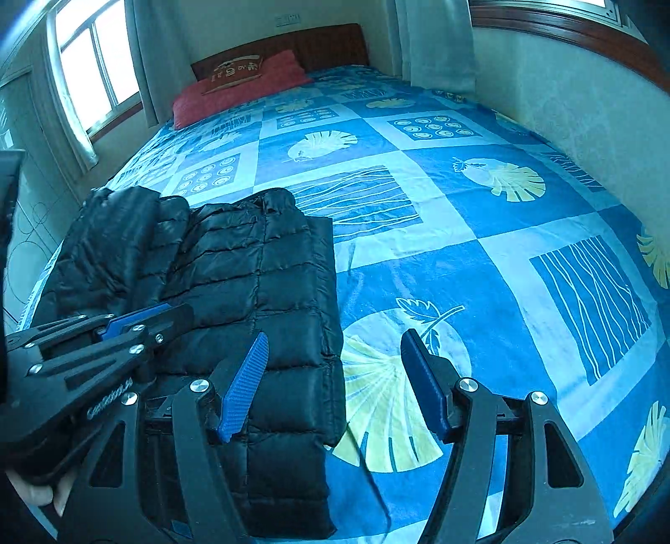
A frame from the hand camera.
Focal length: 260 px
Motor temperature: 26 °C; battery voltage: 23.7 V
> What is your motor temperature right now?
26 °C.
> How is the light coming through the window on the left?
Very bright and washed out.
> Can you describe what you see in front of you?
I see grippers over a folded dark quilted garment on a bed with a blue leaf-patterned cover, with red pillows and a headboard at the far end and curtained windows nearby.
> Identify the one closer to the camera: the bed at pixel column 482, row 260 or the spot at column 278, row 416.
spot at column 278, row 416
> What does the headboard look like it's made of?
The headboard looks like it's made of wood.
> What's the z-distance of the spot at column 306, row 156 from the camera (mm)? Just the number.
433
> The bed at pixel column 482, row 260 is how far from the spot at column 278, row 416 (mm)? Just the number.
217
